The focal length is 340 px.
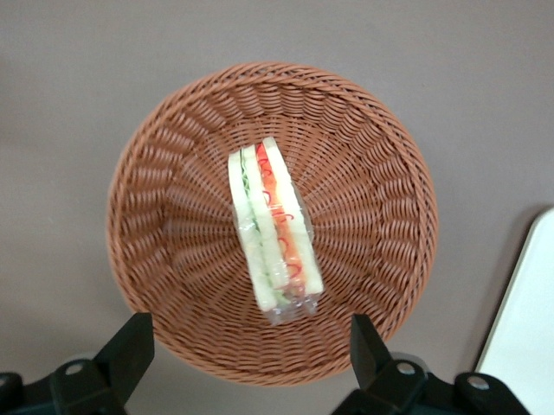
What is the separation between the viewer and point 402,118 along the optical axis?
33.6 cm

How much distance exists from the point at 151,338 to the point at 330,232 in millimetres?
218

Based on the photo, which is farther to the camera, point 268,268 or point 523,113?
point 523,113

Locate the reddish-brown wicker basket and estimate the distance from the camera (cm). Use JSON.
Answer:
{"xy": [164, 199], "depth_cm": 33.1}

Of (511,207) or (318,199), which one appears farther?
(511,207)

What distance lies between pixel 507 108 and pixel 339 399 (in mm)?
360

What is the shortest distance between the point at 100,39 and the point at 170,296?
10.21 inches

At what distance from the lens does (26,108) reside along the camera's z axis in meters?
0.331

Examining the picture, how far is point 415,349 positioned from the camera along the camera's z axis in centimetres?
37.3

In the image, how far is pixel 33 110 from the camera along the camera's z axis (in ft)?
1.087

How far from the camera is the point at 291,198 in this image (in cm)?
25.8

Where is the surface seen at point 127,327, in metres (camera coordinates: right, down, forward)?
(-0.060, 0.045, 0.131)

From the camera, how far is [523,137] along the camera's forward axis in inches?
13.37

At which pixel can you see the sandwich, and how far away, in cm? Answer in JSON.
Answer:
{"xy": [271, 227], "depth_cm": 24.6}

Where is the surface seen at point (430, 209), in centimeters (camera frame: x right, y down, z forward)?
(13.1, -0.2, 29.0)

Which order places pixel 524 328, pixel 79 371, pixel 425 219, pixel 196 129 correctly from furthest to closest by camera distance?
pixel 524 328 > pixel 196 129 > pixel 425 219 > pixel 79 371

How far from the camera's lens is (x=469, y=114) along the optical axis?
336 millimetres

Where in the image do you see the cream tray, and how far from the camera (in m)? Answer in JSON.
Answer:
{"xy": [523, 320], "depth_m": 0.366}

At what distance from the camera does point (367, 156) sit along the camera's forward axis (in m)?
0.319

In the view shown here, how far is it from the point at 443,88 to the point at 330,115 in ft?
0.416
